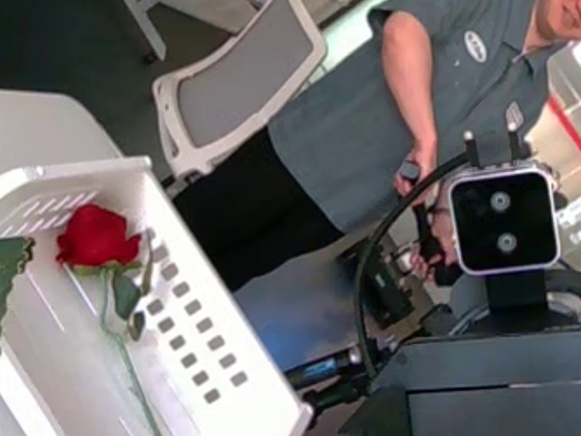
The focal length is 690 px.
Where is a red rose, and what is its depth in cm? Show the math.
Location: (91, 231)
Endpoints: (61, 235), (140, 235)
Apparent size = 140 - 61 = 79 px
True size ≈ 8.3 cm
Depth = focal length * true size / apparent size = 690 * 8.3 / 79 = 72.5 cm
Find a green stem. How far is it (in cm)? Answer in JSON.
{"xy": [122, 348], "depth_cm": 74.3}
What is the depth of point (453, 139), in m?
1.384
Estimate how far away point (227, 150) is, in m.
1.924
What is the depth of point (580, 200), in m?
5.632
